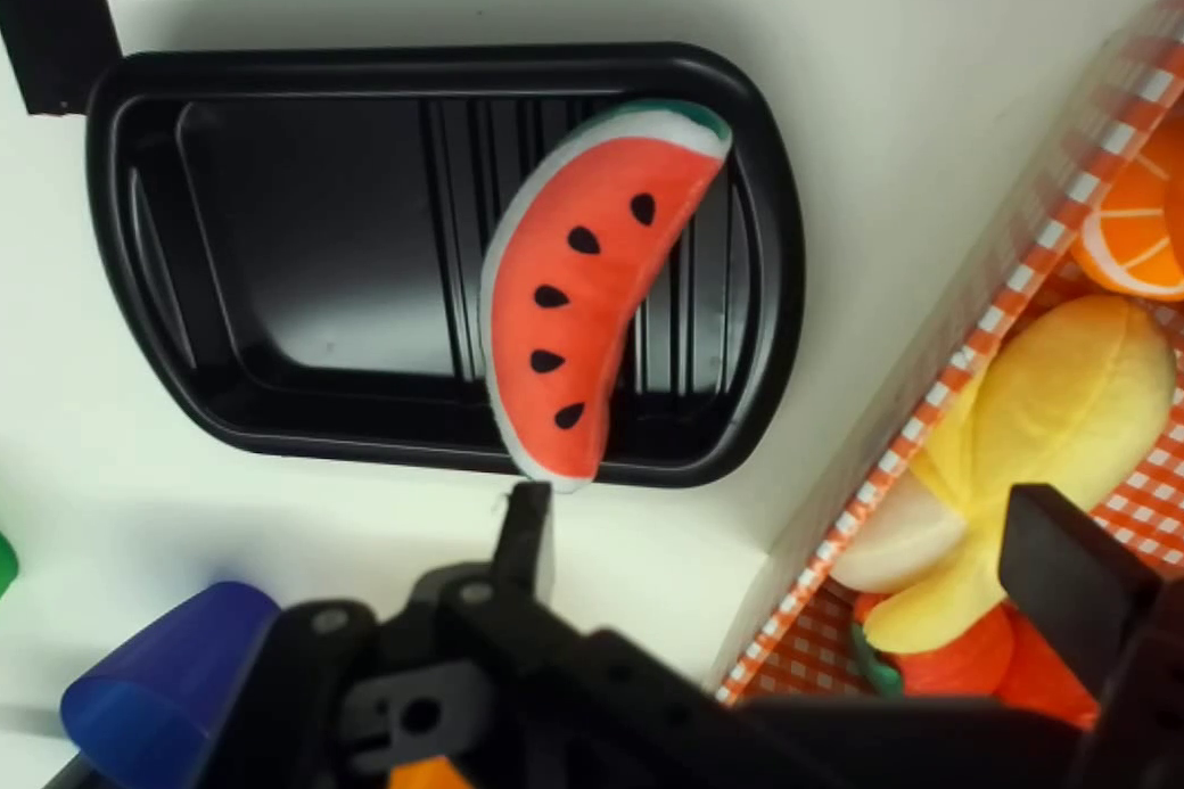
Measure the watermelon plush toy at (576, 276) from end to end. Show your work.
Physical size ≈ 12.0 cm
Endpoints: (506, 446), (649, 101)
Apparent size = sqrt((649 - 506)^2 + (446 - 101)^2) = 373 px
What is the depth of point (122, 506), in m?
0.417
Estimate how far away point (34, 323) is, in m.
0.372
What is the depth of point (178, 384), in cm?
33.4
